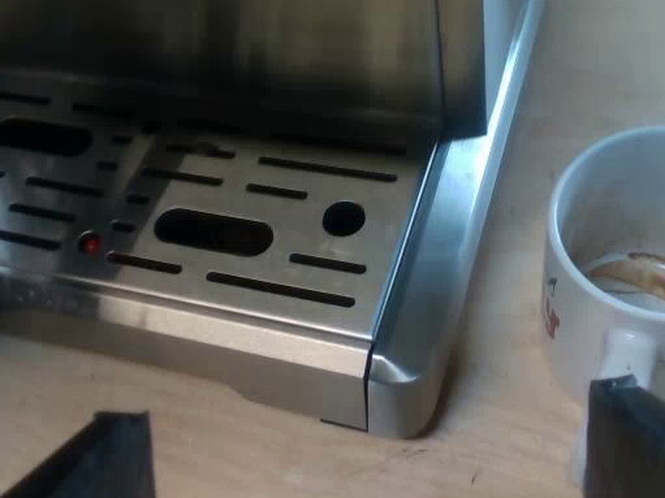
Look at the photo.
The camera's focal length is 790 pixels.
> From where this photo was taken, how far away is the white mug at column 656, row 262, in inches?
14.2 in
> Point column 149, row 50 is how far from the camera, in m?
0.390 m
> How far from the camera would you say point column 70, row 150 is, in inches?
16.2 in
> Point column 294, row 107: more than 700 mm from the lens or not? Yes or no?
no
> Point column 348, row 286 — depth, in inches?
13.0 in
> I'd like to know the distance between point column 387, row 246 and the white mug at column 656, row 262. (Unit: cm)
12.6 cm
